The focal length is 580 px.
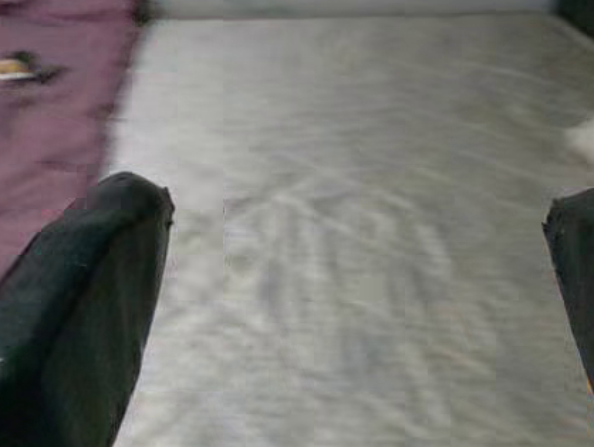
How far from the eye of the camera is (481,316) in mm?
621

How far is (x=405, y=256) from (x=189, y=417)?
1.016ft

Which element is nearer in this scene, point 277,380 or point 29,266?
point 29,266

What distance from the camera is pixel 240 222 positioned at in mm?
753

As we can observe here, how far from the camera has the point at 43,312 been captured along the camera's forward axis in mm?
63

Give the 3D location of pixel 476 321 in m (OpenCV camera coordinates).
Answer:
(0.189, 0.102, 0.615)

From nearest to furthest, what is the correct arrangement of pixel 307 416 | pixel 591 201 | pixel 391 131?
pixel 591 201 → pixel 307 416 → pixel 391 131

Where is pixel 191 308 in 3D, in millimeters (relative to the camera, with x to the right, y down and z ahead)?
(-113, 90, 633)

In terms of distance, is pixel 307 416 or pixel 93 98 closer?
pixel 307 416

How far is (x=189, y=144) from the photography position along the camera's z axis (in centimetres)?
91.0

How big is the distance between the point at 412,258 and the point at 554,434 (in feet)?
0.811

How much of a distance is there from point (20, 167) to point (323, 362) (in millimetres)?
524

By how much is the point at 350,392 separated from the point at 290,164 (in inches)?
15.92

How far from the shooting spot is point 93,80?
41.52 inches

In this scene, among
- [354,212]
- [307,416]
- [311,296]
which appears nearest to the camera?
[307,416]

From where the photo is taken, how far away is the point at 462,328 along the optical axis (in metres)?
0.608

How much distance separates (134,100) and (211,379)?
0.637 m

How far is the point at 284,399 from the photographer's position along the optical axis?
21.34 inches

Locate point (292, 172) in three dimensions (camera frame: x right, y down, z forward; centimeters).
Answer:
(-0.7, -7.3, 84.7)

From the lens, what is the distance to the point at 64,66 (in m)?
1.117

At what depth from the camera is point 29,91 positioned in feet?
3.396

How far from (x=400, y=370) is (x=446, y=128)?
517mm

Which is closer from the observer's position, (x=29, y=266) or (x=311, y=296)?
(x=29, y=266)
